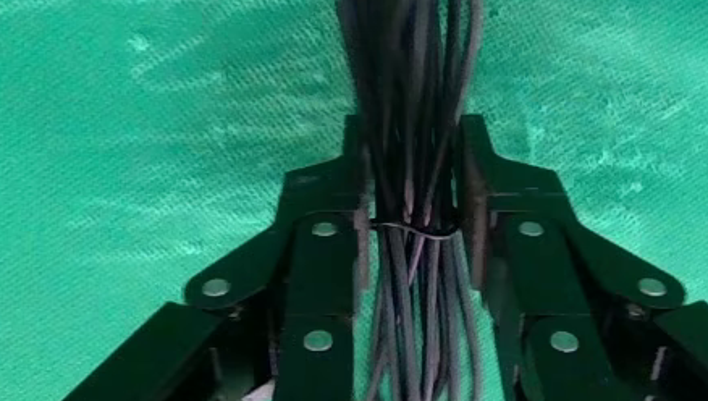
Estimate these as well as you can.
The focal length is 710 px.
- distance camera the point at pixel (408, 160)
A rough figure will do. Tell me briefly.
- The point at pixel (408, 160) sits about 137 mm away.
- What is the direct line distance between the point at (86, 233) and the point at pixel (408, 160)? A rough figure will do. Tell me briefly.
- approx 84 mm
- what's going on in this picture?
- a black two-jawed gripper is positioned around a bundle of thin dark cords tied with a thin dark strand, over a bright green fabric surface.
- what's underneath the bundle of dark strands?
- a green cloth is underneath the bundle.
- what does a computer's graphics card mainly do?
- it handles rendering images and video so they can be shown on a screen.
- Q: distance between the point at (324, 322) and the point at (606, 392)? A rough figure will do. Tell me briefly.
- approx 34 mm
